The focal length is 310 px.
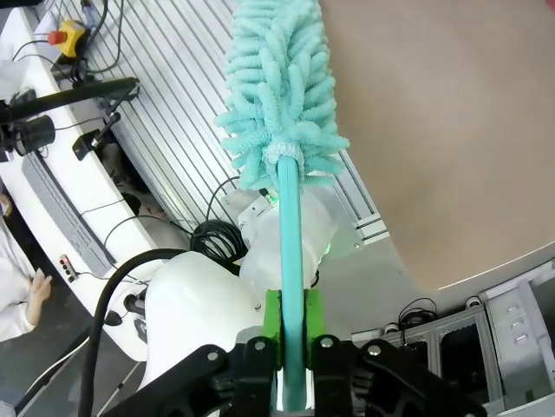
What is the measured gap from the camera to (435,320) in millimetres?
1453

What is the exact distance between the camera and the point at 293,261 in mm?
133

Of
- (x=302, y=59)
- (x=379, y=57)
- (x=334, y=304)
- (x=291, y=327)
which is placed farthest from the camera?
(x=334, y=304)

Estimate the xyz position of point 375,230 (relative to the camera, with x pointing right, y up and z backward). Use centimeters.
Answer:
(20.8, -3.1, -62.3)

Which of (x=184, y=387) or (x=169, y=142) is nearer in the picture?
(x=184, y=387)

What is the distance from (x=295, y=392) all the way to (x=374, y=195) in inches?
14.66

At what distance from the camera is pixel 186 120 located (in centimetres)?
64.3

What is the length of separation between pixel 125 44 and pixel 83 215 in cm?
45.4

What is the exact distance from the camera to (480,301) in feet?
4.23

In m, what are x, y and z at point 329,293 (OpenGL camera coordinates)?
(0.287, -0.412, -1.618)

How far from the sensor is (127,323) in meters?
0.96

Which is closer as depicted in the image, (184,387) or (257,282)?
(184,387)

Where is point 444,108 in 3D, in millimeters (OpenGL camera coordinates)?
(225, 143, -358)

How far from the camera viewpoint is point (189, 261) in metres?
0.34

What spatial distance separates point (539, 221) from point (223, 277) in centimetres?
48.3

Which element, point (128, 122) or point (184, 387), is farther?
point (128, 122)

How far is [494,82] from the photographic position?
31.5cm

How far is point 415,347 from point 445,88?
4.642 ft

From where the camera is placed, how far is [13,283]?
102.0 centimetres

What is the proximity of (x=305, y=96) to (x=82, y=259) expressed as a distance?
91.0 cm

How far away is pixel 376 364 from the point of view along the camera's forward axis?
0.09 metres

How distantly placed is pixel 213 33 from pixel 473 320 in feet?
5.10

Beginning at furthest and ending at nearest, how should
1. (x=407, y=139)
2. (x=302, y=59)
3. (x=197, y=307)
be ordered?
(x=407, y=139), (x=197, y=307), (x=302, y=59)
